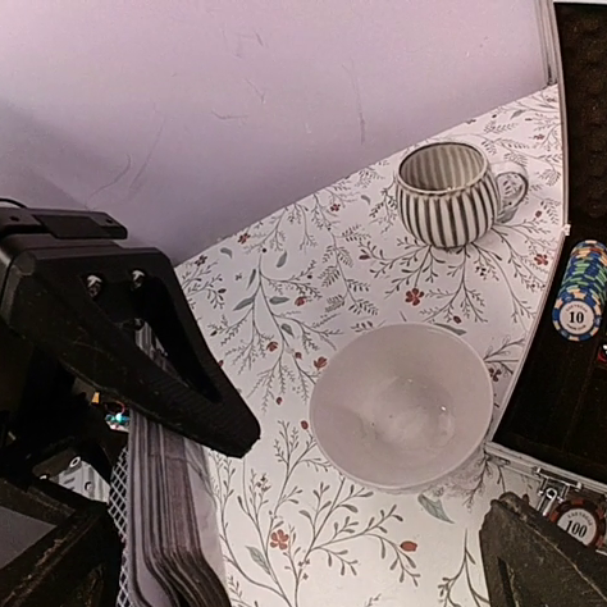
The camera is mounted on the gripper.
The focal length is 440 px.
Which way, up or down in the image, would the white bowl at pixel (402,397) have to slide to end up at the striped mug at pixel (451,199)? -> up
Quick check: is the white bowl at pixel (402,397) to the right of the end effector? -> yep
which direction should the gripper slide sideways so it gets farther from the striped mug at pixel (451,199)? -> left
